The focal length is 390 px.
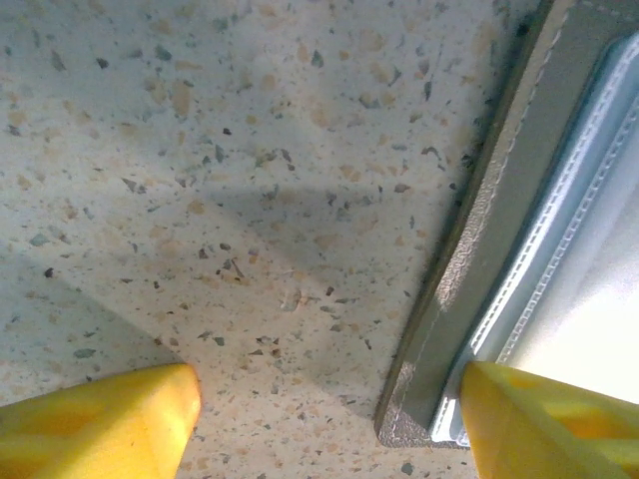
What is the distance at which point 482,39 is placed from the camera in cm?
6.8

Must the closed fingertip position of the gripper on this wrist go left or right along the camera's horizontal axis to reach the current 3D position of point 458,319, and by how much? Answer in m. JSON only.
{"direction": "right", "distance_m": 0.030}

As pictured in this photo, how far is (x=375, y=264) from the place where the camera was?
83mm

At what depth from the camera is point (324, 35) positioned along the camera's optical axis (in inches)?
2.58

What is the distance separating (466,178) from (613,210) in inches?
1.13

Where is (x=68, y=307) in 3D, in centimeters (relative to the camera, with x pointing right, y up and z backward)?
(-5.2, -1.4, -8.0)

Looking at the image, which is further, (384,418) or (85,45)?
(384,418)

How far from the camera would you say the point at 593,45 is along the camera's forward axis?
6.5 cm

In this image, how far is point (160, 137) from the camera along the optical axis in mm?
69

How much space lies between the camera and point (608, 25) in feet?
0.215

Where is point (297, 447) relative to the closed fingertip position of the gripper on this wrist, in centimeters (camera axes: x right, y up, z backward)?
(-0.7, -2.1, -0.9)

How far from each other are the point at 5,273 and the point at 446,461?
0.118 meters

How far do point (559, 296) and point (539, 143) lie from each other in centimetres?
3.5

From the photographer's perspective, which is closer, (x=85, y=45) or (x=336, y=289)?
(x=85, y=45)

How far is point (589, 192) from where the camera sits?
0.073 meters

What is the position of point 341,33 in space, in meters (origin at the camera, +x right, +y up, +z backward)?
(0.004, 0.035, -0.066)

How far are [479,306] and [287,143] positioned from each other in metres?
0.054

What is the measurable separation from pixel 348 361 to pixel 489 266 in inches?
1.52

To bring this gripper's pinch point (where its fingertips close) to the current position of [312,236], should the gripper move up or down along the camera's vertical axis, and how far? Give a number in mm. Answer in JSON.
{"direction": "up", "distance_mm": 35}

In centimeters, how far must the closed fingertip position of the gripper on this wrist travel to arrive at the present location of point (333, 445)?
2.3

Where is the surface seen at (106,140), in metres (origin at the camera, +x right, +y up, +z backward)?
(-0.038, 0.018, -0.069)

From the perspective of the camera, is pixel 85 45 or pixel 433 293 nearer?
pixel 85 45

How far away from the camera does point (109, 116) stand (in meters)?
0.067

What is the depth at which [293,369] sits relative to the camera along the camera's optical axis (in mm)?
92

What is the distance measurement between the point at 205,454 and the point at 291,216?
69 mm
